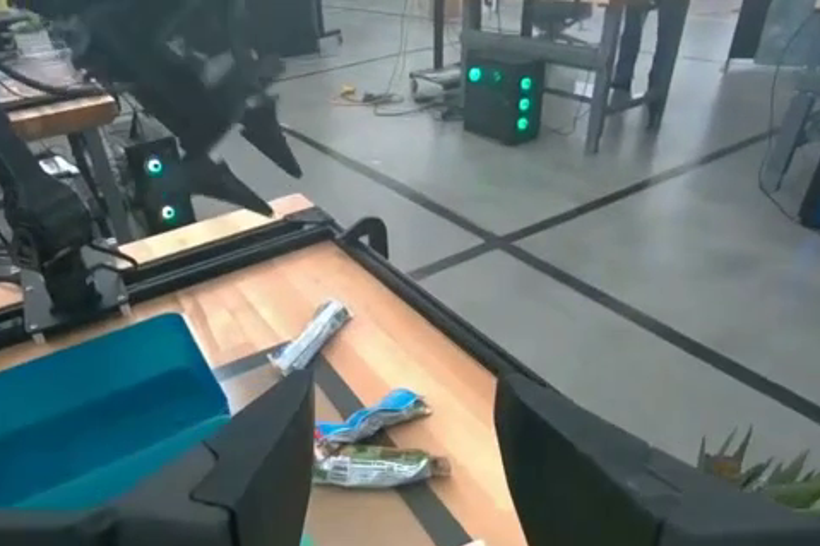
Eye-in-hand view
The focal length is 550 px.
(1) Right or left: which way to slide the gripper toward the succulent @ (796, 486)?
A) left B) right
Solution: B) right
(2) How far ahead, along the approach direction, is the succulent @ (796, 486) from the gripper fingers?
A) 48 mm B) 167 mm C) 89 mm D) 311 mm
Solution: B) 167 mm
